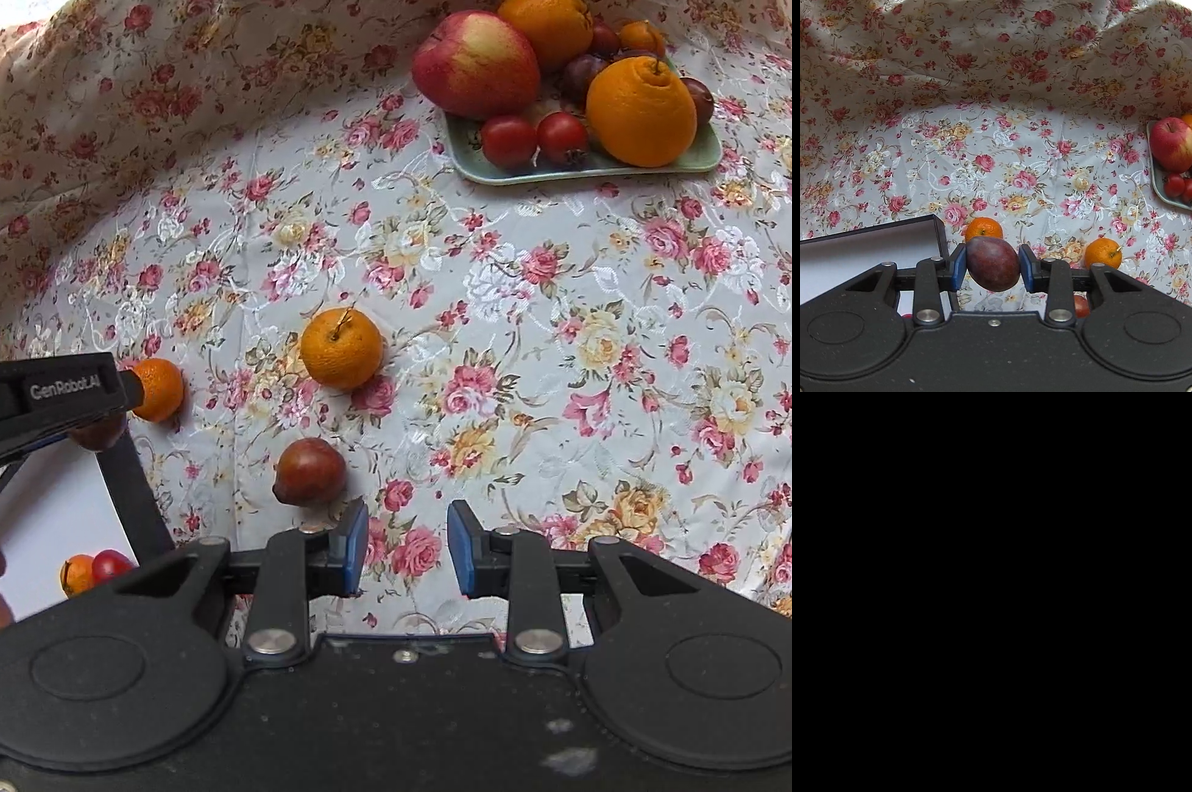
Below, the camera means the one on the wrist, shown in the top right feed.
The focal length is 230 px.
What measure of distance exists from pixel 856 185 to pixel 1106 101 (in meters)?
0.397

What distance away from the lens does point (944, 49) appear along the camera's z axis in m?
0.262

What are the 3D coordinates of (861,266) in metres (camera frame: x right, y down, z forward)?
(-0.172, 0.091, 0.240)

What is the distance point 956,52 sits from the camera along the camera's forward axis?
265 mm

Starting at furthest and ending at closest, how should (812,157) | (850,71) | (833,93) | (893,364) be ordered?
(812,157)
(833,93)
(850,71)
(893,364)

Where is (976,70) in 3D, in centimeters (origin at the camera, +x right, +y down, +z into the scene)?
(-2.8, -18.1, 28.9)

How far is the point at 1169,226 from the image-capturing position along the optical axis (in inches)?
9.60

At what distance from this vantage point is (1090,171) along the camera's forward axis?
0.901 feet

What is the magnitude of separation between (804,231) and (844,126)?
0.190 m

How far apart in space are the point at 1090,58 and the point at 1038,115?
0.379ft

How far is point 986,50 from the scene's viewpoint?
0.261 m

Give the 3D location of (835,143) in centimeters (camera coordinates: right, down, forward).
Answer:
(-27.8, -9.1, 31.0)

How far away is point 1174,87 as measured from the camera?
23.0cm

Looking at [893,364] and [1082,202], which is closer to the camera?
[893,364]

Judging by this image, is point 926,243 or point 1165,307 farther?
point 926,243

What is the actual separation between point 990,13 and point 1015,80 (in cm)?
10.7

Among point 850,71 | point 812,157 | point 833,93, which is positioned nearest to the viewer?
point 850,71

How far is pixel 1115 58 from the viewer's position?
0.742ft

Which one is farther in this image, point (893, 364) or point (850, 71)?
point (850, 71)

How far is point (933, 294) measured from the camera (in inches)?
2.83

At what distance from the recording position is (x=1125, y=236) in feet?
0.803

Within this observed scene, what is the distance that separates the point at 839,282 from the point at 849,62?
0.310 m

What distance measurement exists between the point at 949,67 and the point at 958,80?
0.026 m
